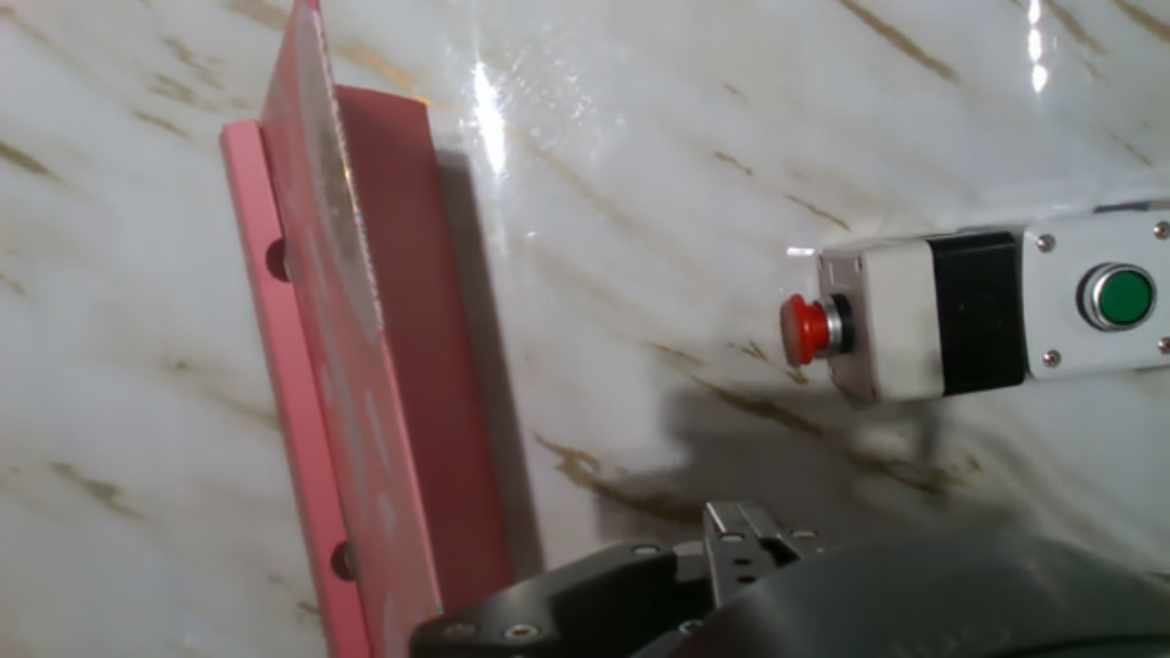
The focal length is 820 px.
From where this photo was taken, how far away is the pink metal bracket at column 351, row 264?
about 0.256 metres
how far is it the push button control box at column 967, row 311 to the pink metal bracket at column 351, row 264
about 0.269 metres
